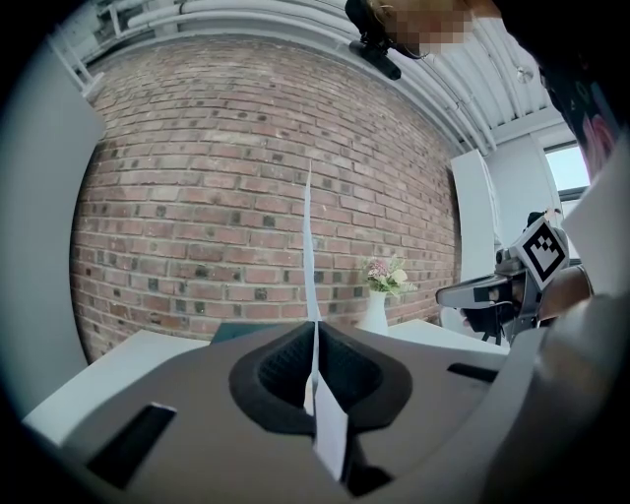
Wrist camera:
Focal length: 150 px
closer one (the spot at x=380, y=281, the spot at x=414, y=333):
The spot at x=380, y=281.
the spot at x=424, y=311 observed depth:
786 millimetres.
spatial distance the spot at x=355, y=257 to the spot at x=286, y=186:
383 millimetres.
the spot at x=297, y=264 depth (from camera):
509 millimetres.
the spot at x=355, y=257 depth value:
595 millimetres.
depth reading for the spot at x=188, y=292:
382 millimetres.
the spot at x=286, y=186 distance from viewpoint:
502 millimetres.
